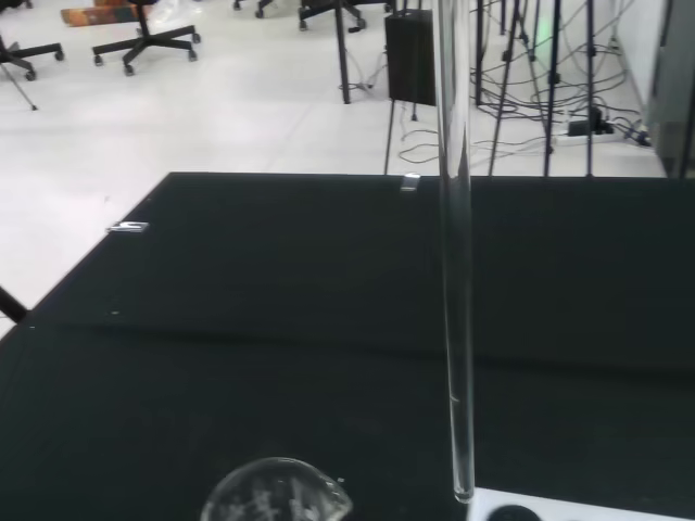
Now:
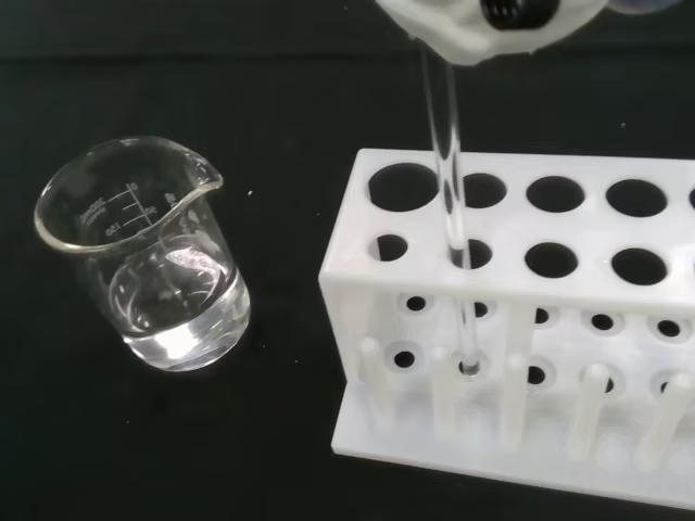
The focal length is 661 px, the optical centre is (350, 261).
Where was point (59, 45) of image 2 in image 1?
[172, 318]
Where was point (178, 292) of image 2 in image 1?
out of view
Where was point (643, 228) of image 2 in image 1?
out of view
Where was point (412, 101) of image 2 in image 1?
[478, 402]
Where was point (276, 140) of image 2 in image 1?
[363, 429]
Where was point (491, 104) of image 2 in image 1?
[547, 413]
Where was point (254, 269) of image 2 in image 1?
out of view
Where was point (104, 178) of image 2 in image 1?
[251, 489]
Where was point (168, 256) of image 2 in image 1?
out of view
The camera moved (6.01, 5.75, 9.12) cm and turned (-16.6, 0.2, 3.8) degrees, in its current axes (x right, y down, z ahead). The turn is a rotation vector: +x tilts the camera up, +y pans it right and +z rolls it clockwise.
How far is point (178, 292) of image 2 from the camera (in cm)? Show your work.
Same point in image 1: out of view, so can't triangulate
Depth by eye ≈ 29.9 cm
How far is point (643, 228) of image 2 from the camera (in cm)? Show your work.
Same point in image 1: out of view, so can't triangulate
Depth by eye ≈ 23.9 cm
